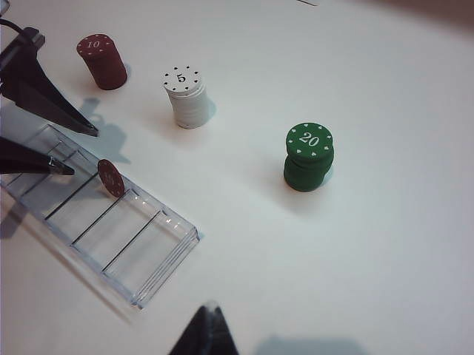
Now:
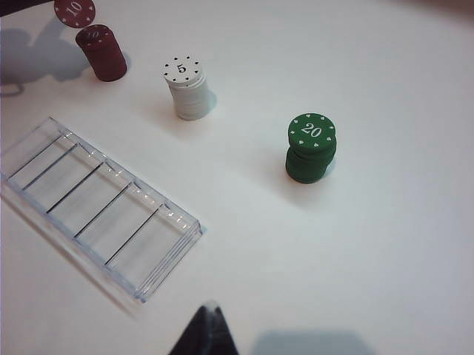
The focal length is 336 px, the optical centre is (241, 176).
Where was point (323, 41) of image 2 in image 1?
[320, 52]
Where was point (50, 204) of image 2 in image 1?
[49, 210]
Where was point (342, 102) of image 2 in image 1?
[339, 112]
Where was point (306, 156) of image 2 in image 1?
[304, 165]
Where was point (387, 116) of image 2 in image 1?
[383, 126]
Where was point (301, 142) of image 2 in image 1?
[298, 151]
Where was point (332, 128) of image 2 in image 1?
[330, 137]
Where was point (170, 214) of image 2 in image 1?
[168, 221]
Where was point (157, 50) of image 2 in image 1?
[157, 59]
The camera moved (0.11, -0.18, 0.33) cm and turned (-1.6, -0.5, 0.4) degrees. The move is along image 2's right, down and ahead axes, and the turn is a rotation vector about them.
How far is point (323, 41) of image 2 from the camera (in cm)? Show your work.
Same point in image 1: (320, 52)
Lens distortion: small
Corrected for the turn = (320, 52) rotated by (1.6, 0.5, -0.4) degrees = (323, 40)
Shift in y = 40 - 41 = -1 px, too small to triangulate
Depth ~ 41.8 cm
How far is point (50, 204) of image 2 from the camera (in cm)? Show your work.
Same point in image 1: (49, 210)
Lens distortion: small
Corrected for the turn = (49, 210) rotated by (1.6, 0.5, -0.4) degrees = (54, 202)
Shift in x = 54 - 50 = 4 px, too small to triangulate
Depth ~ 32.5 cm
